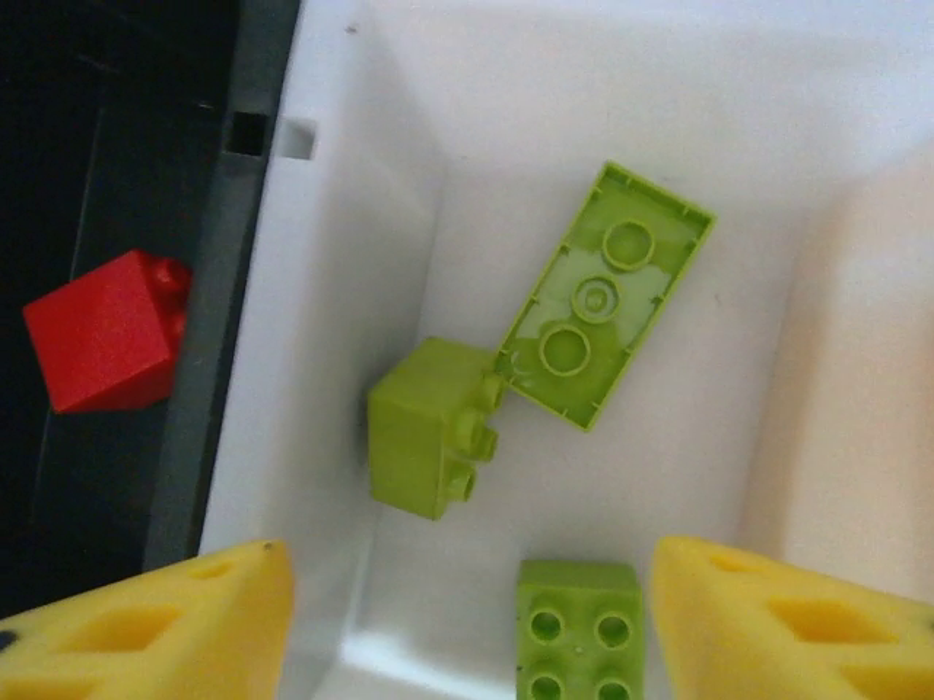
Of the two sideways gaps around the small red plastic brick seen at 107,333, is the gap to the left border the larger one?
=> no
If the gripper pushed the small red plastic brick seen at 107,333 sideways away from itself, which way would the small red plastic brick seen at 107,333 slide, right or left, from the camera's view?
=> left
